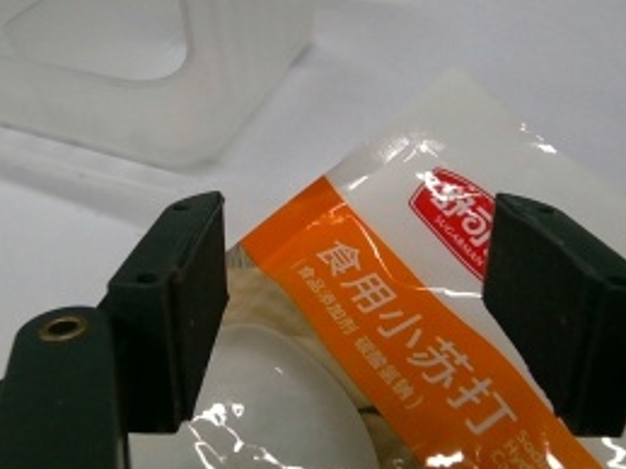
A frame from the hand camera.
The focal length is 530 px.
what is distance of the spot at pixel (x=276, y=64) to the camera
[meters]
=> 0.259 meters
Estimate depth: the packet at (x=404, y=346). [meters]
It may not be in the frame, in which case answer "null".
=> 0.142 meters
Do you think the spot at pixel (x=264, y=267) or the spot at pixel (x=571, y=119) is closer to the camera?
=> the spot at pixel (x=264, y=267)
